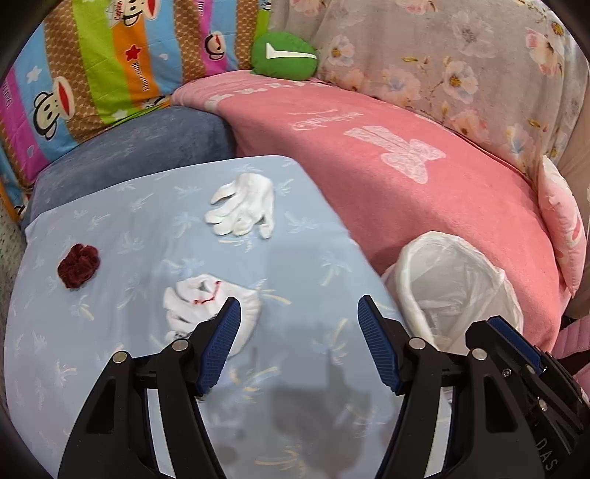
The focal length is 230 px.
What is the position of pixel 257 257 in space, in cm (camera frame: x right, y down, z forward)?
(-5.2, 2.0, 27.3)

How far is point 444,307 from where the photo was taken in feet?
1.280

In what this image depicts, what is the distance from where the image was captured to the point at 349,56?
78.4 centimetres

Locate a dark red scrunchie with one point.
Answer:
(78, 265)

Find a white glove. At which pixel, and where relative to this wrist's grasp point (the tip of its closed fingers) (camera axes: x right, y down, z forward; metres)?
[243, 210], offset (-0.076, -0.076, 0.169)

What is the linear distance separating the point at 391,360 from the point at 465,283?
0.388 meters

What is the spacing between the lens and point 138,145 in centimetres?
48.6

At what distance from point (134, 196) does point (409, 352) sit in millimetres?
436

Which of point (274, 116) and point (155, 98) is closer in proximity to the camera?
point (274, 116)

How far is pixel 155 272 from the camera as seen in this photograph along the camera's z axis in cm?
23.6

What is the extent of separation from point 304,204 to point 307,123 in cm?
24.9

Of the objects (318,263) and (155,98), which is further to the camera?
(155,98)

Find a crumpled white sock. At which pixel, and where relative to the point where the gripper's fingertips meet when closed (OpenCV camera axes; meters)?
[207,306], offset (-0.095, 0.033, 0.082)

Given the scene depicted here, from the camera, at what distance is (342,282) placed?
264 mm

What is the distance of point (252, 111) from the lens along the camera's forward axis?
534 millimetres

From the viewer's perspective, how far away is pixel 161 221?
0.291m

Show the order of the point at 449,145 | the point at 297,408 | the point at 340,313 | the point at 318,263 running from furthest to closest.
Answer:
the point at 449,145 → the point at 318,263 → the point at 340,313 → the point at 297,408

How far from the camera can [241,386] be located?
0.172m

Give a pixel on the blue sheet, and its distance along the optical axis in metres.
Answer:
(111, 228), 0.268 metres

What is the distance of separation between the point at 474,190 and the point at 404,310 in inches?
15.34

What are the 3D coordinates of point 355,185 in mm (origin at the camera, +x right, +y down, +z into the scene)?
(107, -107, 421)
